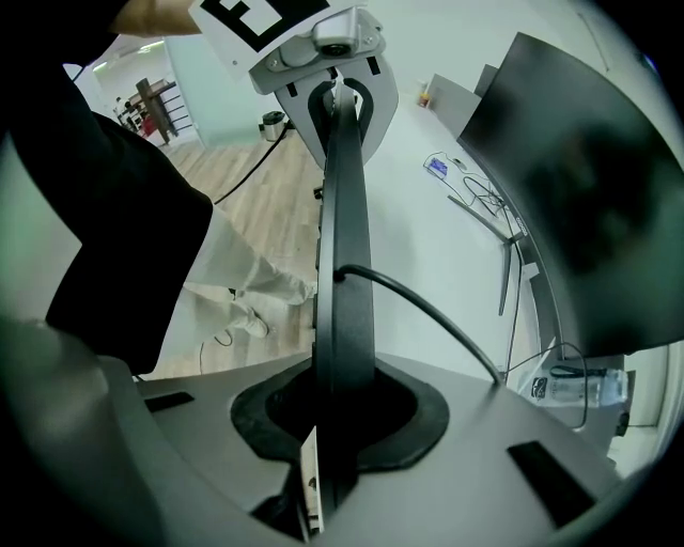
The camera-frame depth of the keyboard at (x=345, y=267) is 84 millimetres.
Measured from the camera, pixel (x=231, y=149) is 1429 millimetres away.
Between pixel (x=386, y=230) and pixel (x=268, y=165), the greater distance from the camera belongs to pixel (x=268, y=165).
